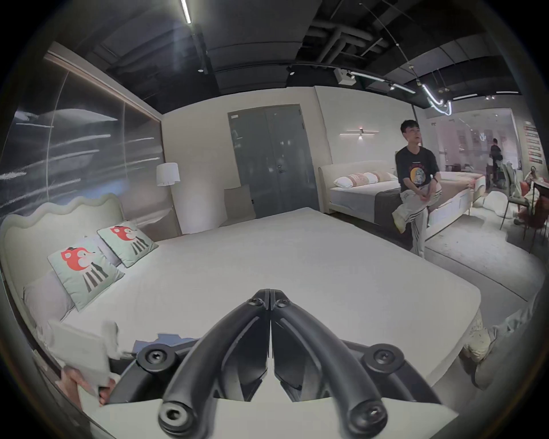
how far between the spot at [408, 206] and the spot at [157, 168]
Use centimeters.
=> The distance is about 294.8 cm.
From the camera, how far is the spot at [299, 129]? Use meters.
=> I'd estimate 2.850 m.
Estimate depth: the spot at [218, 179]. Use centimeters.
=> Estimated at 282.5 cm.
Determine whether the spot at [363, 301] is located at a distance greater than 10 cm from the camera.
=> yep
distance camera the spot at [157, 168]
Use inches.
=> 73.9 in from the camera.
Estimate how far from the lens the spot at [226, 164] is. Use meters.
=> 2.793 m.
